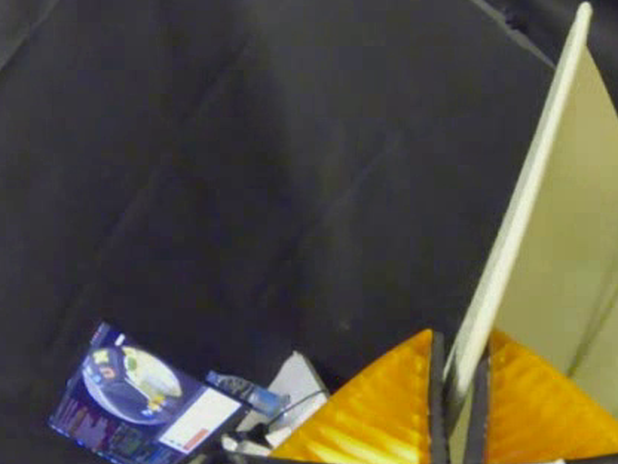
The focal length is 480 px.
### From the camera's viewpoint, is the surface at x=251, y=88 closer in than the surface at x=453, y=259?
yes

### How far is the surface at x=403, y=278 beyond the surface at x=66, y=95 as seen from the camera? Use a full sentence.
Relative to the camera, the surface at x=403, y=278 is deeper than the surface at x=66, y=95 by 17 cm.

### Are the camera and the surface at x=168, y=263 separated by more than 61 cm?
yes

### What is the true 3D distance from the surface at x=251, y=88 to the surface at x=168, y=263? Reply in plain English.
Straight-line distance, the surface at x=251, y=88 to the surface at x=168, y=263: 41 cm.

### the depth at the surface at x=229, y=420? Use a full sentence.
From the viewpoint of this photo, the surface at x=229, y=420 is 89 cm away.

